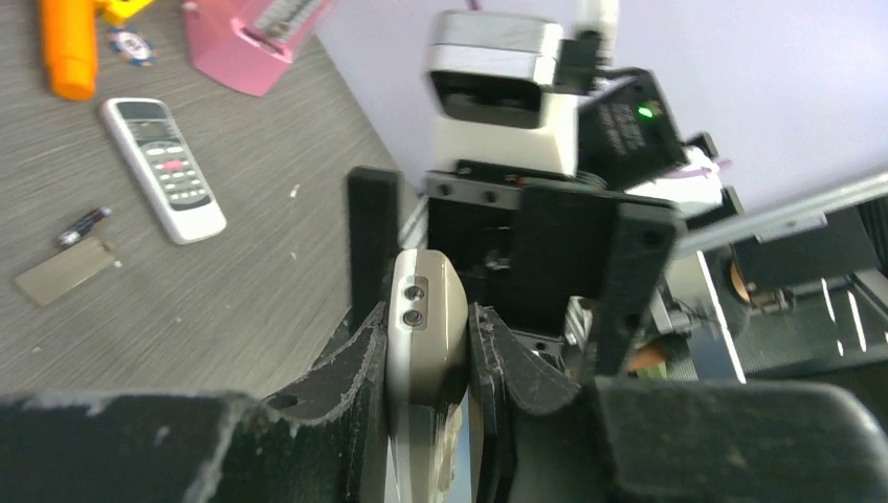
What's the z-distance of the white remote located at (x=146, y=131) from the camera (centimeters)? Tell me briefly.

I'd say 38.9 centimetres.

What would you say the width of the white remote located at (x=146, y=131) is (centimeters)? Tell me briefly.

5.5 centimetres

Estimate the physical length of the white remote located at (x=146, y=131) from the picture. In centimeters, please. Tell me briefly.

Around 13.5 centimetres, longest side.

